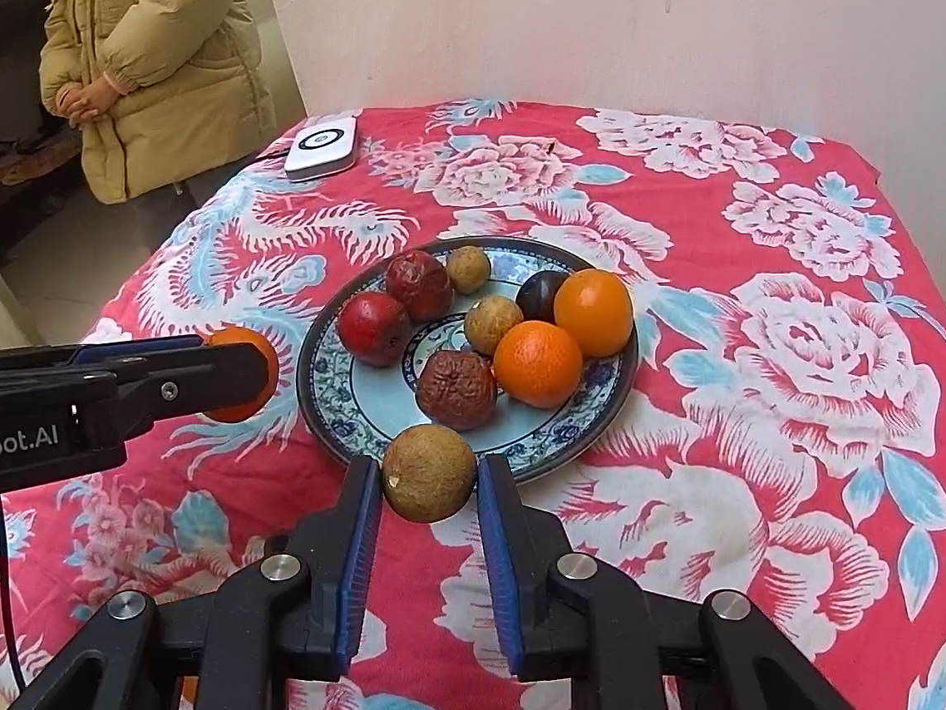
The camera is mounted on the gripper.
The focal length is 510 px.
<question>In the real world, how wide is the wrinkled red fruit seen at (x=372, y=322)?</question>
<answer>around 3.2 centimetres</answer>
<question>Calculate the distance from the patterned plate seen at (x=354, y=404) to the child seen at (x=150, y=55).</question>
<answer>around 70.9 centimetres</answer>
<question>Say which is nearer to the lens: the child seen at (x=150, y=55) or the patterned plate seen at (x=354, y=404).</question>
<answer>the patterned plate</answer>
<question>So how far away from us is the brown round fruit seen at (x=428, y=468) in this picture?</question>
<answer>around 11.5 centimetres</answer>
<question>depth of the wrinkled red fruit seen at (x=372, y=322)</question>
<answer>around 21.6 centimetres</answer>
